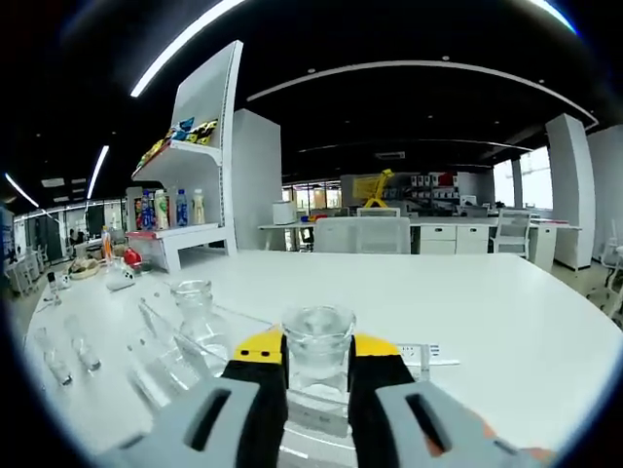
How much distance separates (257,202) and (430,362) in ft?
10.01

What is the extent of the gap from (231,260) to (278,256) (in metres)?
0.22

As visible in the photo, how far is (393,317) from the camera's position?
354mm

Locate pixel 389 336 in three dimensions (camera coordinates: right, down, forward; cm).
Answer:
(11.6, 16.9, 29.6)

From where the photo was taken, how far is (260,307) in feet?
1.41

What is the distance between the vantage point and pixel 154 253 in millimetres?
685

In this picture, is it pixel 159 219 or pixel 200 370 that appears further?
pixel 159 219

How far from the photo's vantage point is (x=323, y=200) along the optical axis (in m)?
5.23

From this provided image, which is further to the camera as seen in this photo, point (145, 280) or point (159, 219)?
point (159, 219)

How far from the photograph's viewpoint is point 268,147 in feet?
10.48

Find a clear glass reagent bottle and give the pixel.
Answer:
[317,341]

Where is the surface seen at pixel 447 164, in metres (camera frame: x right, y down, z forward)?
(3.117, -1.720, 4.115)

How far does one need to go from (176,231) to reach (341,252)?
0.75 m

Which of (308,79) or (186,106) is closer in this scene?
(186,106)

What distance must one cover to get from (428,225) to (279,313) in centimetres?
197.9

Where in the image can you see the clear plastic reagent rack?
(175, 363)

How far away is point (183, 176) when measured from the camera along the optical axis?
3.170 feet

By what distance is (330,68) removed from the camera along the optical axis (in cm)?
197.9

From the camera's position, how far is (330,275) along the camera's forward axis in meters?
0.63
